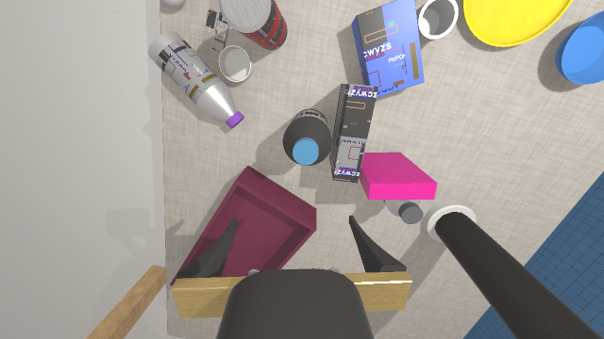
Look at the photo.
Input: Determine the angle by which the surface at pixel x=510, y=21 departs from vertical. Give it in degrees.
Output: 90
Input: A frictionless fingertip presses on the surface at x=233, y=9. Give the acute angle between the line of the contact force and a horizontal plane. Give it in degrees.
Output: 90
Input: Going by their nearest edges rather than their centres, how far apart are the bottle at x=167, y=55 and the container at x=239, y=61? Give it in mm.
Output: 8
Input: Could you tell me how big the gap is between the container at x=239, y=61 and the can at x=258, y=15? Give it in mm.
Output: 20
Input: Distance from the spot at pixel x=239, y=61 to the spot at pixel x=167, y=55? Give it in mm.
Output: 100
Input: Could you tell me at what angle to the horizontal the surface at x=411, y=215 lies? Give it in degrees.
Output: 0
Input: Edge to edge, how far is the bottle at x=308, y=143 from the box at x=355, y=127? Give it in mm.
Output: 9
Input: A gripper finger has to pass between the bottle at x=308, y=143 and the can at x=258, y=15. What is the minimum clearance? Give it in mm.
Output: 102
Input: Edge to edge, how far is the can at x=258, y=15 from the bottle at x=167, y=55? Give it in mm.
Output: 79
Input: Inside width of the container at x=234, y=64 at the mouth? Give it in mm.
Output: 48
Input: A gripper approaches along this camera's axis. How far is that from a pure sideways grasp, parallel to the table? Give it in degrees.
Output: 68
